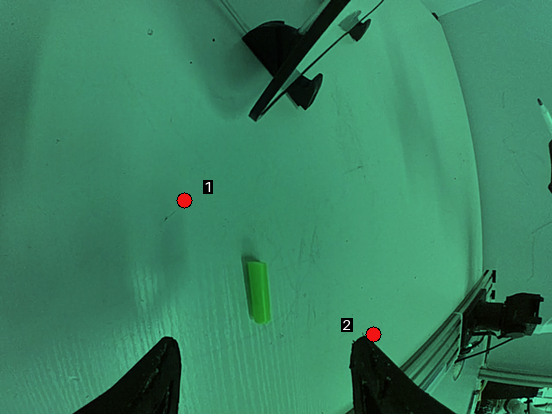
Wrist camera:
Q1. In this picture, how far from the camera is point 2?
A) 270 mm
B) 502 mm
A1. A

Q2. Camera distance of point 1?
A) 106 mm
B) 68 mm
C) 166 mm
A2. C

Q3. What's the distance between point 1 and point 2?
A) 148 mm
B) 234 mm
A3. B

